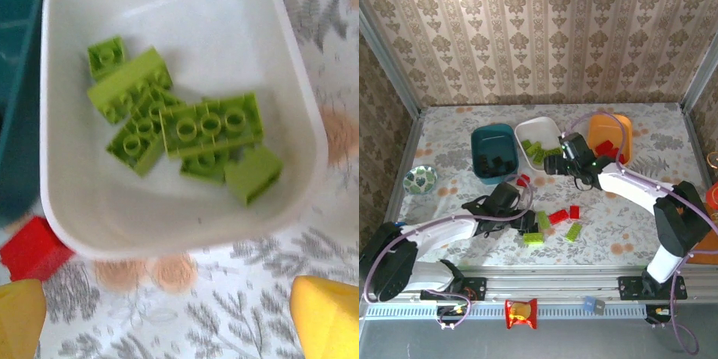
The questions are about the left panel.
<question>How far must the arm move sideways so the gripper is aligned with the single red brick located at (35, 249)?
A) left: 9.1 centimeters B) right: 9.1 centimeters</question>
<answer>A</answer>
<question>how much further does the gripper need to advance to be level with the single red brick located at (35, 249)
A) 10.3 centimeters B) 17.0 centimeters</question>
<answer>A</answer>
